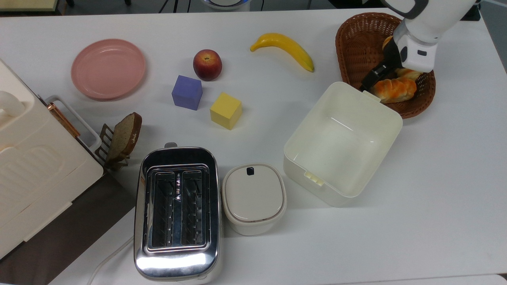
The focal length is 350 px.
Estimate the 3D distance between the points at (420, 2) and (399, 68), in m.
0.178
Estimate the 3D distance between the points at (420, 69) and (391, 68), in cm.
11.6
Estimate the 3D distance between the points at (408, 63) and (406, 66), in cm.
0.9
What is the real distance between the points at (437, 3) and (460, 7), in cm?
3.9
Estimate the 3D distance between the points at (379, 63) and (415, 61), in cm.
13.5
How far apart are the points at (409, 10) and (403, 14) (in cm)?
1.3
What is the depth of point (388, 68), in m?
0.843
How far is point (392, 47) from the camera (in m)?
0.801
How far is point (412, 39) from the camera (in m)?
0.744
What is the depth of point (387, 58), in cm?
82.6
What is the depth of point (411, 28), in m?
0.734
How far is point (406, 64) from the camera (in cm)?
74.2
